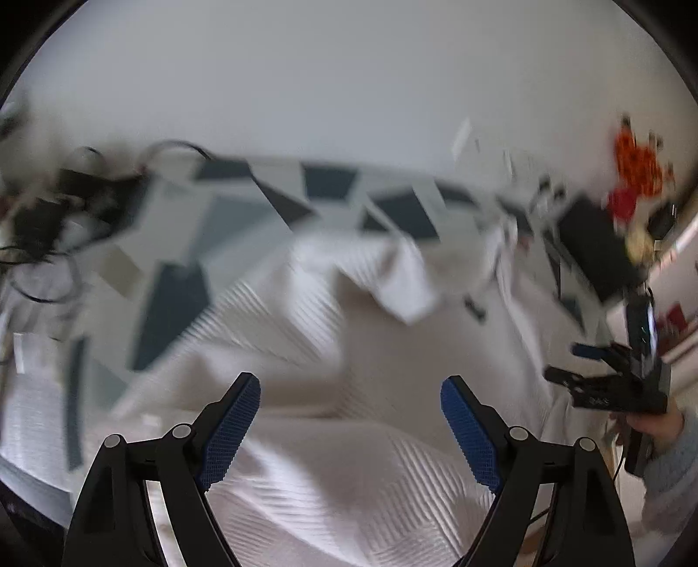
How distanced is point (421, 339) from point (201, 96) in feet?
1.532

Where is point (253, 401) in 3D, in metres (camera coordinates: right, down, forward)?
(-0.038, 0.043, 0.098)

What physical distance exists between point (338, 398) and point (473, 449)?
0.171m

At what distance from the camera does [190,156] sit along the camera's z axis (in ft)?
1.200

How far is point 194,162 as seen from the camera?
0.362 m

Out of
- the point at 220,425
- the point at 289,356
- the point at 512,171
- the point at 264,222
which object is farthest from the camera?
the point at 512,171

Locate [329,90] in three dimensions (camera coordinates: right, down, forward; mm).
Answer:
(-28, -308, 319)

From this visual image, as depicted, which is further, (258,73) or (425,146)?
(425,146)

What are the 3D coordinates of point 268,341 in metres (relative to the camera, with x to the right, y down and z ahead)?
(-0.073, 0.043, 0.238)

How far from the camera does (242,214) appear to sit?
1.071ft

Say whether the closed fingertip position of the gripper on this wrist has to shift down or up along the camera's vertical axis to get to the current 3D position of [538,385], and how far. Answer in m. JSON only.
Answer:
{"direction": "down", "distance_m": 0.086}

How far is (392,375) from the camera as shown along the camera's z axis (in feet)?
0.830

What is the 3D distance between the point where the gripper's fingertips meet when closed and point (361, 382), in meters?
0.121

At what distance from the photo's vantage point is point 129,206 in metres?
0.290

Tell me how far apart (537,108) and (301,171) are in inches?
17.83

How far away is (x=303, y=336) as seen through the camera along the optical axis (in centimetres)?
25.0

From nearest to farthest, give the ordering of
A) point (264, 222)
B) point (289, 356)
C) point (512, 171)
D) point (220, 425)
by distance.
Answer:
point (220, 425)
point (289, 356)
point (264, 222)
point (512, 171)

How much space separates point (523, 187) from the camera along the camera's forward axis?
472 millimetres

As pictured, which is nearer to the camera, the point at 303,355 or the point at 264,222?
the point at 303,355

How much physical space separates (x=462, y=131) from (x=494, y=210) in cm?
18.3

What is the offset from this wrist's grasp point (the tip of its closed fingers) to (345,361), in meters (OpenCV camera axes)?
(-0.002, 0.028, 0.117)

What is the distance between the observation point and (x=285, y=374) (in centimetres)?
22.7

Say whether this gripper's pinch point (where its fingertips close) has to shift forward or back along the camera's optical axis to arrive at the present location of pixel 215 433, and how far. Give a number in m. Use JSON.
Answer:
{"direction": "back", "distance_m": 0.067}

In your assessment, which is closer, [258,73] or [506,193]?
[258,73]

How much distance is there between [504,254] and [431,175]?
23.6cm

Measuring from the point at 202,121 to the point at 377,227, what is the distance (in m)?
0.338

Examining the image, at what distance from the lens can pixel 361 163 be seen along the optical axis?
17.45 inches
